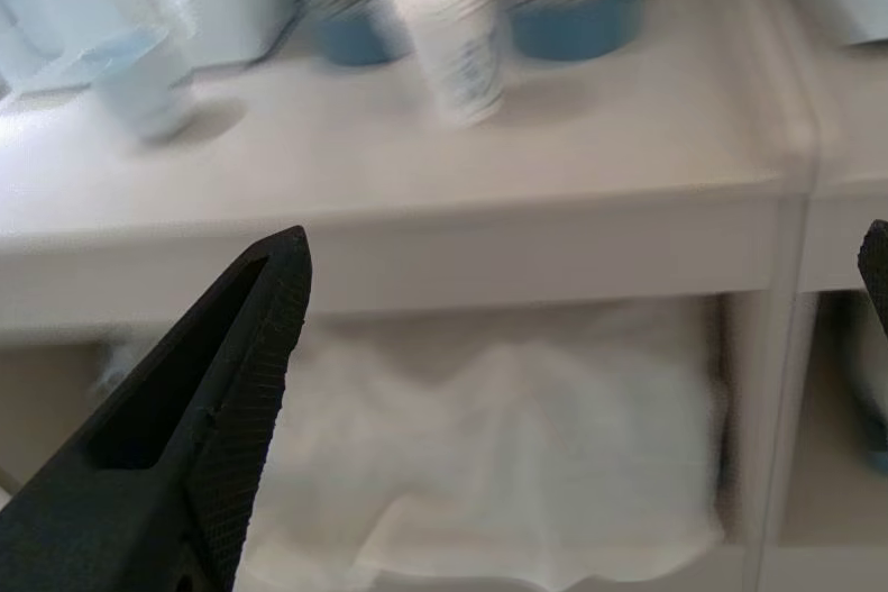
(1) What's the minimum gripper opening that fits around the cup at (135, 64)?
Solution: The breadth of the cup at (135, 64) is about 7 cm.
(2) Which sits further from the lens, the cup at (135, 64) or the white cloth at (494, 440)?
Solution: Of the white cloth at (494, 440) and the cup at (135, 64), the one with the larger depth is the white cloth.
